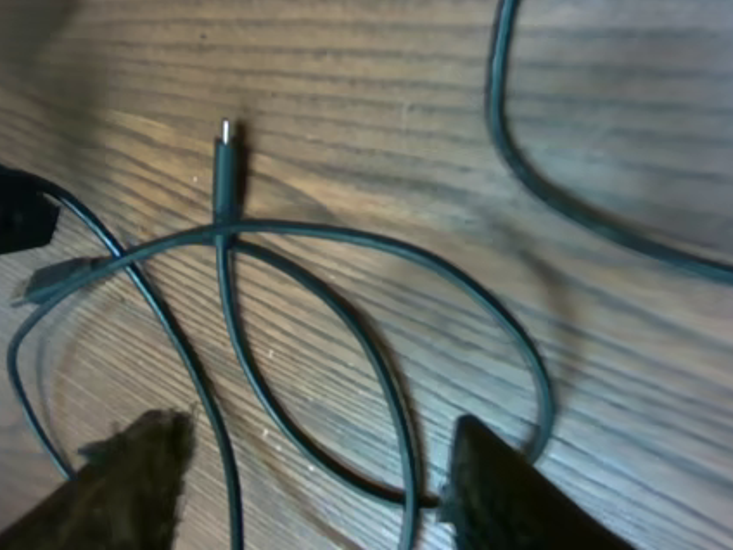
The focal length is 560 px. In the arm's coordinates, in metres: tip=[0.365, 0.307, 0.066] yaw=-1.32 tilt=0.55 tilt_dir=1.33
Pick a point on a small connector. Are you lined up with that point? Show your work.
Small connector: pixel (56, 274)
Where the gripper would land: (446, 319)
Gap right in the image ≈ -0.174 m
Gap up in the image ≈ -0.009 m, after correcting for the viewing angle (in raw pixels, the point is above the landing spot)
Image right, in the arm's axes = (cos(yaw), sin(yaw)) = (cos(-1.32), sin(-1.32)) = (0.248, -0.969)
Image up, in the arm's axes = (-sin(yaw), cos(yaw)) = (0.969, 0.248)
Move = gap right × image right + gap up × image up = -0.174 × (0.248, -0.969) + (-0.009) × (0.969, 0.248) = (-0.052, 0.166) m
Target = tip + move = (0.365, 0.307) + (-0.052, 0.166) = (0.313, 0.473) m
Distance to move = √((-0.052)² + 0.166²) = 0.174 m
Lined up (within 0.02 m)? 0.174 ≥ 0.02, so no
